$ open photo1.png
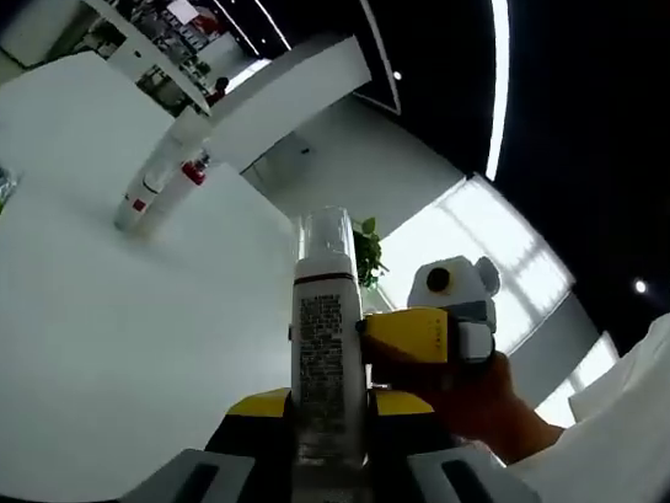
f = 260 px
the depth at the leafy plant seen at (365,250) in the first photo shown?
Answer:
1.17 m
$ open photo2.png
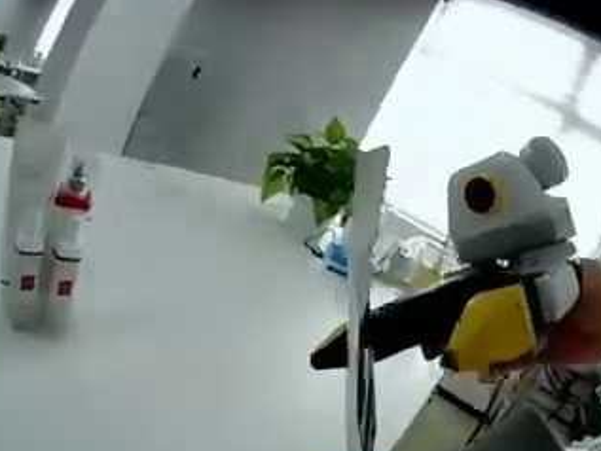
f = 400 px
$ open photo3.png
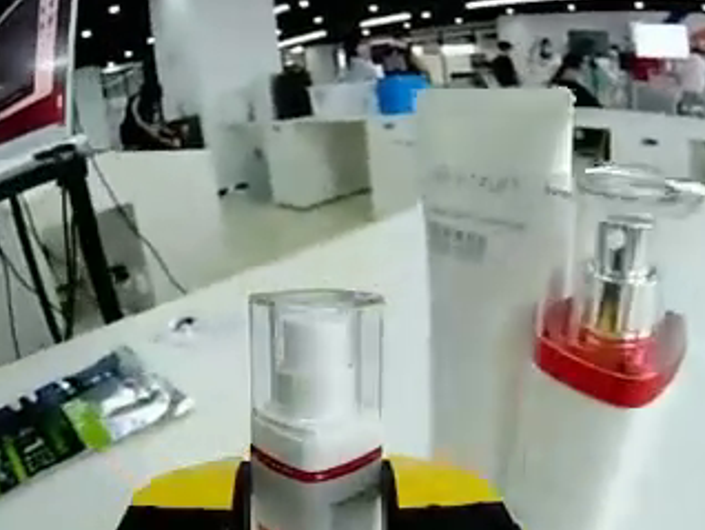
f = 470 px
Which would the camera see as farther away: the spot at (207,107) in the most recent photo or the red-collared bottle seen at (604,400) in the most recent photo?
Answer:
The spot at (207,107) in the most recent photo
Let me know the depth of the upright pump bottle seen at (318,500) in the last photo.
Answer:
0.10 m
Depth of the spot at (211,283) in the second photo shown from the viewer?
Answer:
0.62 m
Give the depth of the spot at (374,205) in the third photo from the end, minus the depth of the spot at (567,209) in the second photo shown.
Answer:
2.59 m
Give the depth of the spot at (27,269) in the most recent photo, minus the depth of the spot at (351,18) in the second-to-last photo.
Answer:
-1.37 m
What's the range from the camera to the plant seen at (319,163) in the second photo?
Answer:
1.17 m
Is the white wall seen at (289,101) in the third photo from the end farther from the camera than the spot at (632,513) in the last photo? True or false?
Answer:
True
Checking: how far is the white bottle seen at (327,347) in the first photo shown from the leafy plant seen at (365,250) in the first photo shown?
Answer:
1.08 m
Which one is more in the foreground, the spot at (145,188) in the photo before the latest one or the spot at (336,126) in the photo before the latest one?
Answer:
The spot at (145,188) in the photo before the latest one
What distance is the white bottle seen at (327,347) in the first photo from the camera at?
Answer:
0.10 m
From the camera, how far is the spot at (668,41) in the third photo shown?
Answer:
3.36 m
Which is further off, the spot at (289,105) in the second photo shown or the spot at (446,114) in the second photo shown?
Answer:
The spot at (289,105) in the second photo shown
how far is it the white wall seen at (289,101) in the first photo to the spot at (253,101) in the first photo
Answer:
0.40 m
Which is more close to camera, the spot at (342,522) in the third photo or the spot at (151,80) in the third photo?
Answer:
The spot at (342,522) in the third photo
